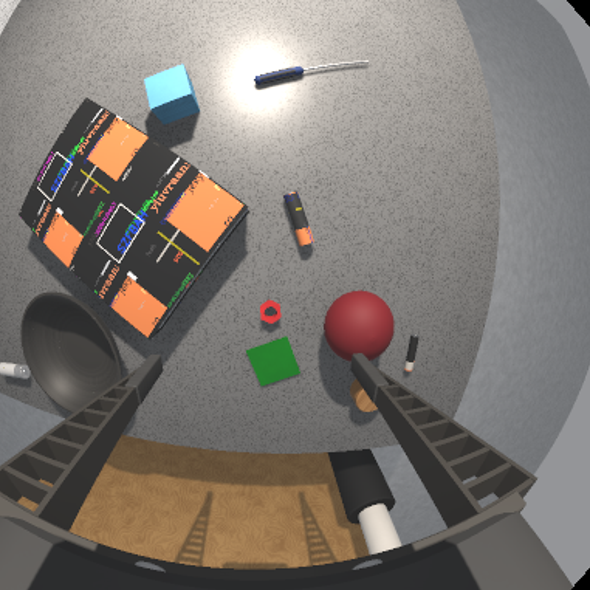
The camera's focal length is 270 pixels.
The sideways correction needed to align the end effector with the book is 11.2 centimetres to the left.
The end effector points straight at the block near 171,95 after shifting 7.6 centimetres to the left and 20.2 centimetres up.
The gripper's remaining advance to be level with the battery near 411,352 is 11.8 centimetres.
